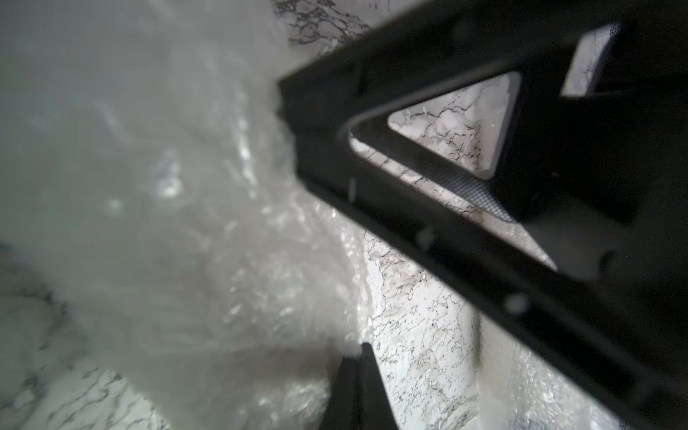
how about the spot at pixel (276, 32), is it farther than 6 inches from the camera
nope
Distance of the spot at pixel (312, 43) from the lens in inches?
4.8 inches
At what distance from the camera does the spot at pixel (144, 409) appear in inches?
3.9 inches
i need the depth for the spot at pixel (135, 399)
[inches]
3.8 inches
Roughly how far is the spot at pixel (144, 409) from the spot at pixel (134, 367) in the actual scene in inches?
0.7 inches
Which of these is closer to the viewer: the spot at pixel (389, 378) or the spot at pixel (134, 367)?
the spot at pixel (134, 367)
